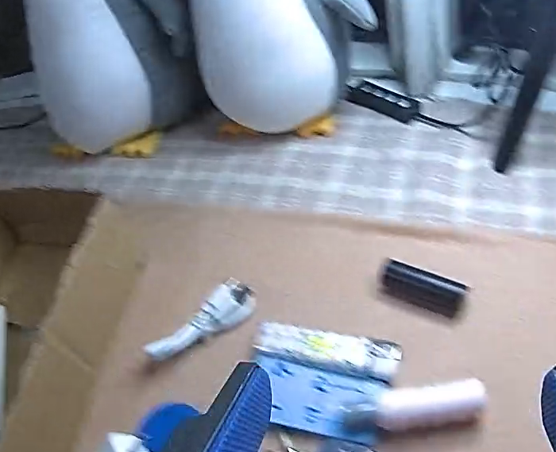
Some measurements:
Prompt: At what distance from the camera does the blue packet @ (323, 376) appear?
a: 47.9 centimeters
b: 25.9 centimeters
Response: b

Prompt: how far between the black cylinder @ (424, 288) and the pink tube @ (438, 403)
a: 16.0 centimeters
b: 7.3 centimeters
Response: b

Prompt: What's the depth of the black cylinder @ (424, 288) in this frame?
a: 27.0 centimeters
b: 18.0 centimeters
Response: a

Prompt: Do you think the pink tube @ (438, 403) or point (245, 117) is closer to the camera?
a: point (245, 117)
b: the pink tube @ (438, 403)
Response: b

